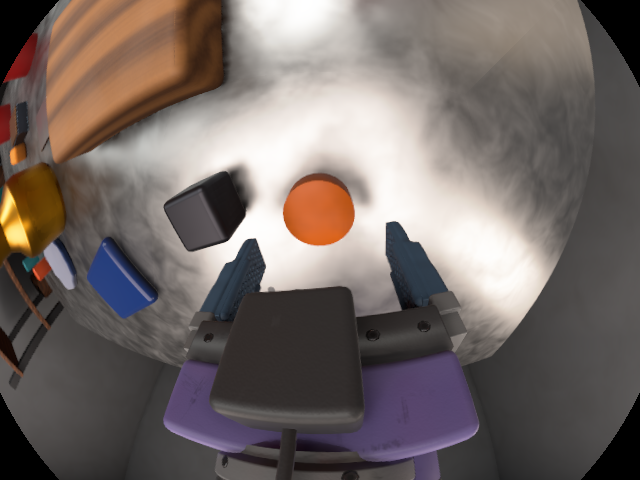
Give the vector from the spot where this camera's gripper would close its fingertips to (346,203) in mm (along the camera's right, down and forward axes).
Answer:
(18, -31, -3)

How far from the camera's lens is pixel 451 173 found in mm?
167

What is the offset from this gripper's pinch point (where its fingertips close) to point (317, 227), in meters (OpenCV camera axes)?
(-0.003, -0.014, 0.004)

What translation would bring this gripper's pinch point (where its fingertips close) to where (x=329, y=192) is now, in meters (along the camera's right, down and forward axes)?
(0.005, -0.038, -0.008)

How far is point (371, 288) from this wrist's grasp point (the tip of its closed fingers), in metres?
0.12

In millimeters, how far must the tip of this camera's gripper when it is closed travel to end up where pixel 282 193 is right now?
63

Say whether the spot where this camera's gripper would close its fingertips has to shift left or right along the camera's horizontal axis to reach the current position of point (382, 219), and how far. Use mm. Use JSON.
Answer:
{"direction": "right", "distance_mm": 57}

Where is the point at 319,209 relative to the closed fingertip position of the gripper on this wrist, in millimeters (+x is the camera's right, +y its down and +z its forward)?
(-2, -27, -4)

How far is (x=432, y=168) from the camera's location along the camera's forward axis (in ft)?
0.55

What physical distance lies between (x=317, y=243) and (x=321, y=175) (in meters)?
0.06

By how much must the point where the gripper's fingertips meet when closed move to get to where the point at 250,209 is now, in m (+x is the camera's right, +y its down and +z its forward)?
(-0.067, -0.033, 0.034)

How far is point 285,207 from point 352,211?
0.05 metres

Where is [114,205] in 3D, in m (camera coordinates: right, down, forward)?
(-0.272, -0.046, 0.187)

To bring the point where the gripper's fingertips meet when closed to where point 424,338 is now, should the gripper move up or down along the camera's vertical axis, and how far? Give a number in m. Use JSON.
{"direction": "down", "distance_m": 0.027}

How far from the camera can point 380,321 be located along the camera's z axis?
67 millimetres

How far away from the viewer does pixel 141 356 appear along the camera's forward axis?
6.160 feet

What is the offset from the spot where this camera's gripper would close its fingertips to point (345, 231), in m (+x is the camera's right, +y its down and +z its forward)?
(0.019, -0.011, 0.010)

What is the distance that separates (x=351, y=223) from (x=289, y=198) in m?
0.05

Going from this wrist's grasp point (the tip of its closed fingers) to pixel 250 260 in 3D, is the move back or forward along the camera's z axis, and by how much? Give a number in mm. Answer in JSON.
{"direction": "back", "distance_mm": 18}

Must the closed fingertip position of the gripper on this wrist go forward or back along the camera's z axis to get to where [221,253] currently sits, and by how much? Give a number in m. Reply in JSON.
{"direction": "forward", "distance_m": 0.062}
